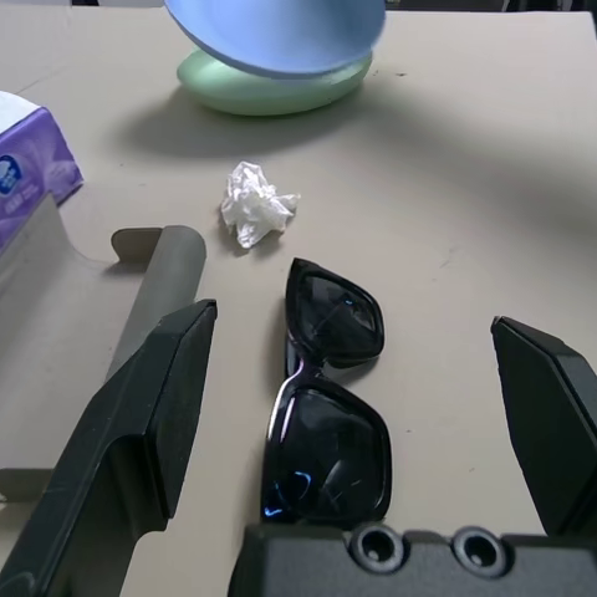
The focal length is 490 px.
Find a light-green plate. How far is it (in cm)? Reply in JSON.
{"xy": [274, 88], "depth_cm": 42.0}
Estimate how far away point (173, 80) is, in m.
0.52
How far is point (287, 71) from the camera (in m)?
0.39
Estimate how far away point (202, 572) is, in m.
0.18
